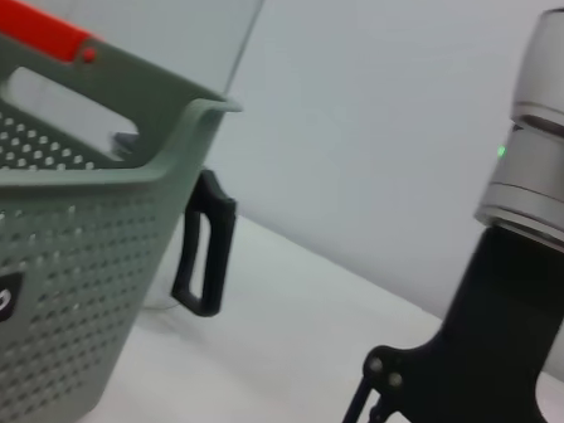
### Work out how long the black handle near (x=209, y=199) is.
That's around 4.0 inches.

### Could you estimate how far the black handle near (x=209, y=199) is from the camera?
The camera is 22.3 inches from the black handle near (x=209, y=199).

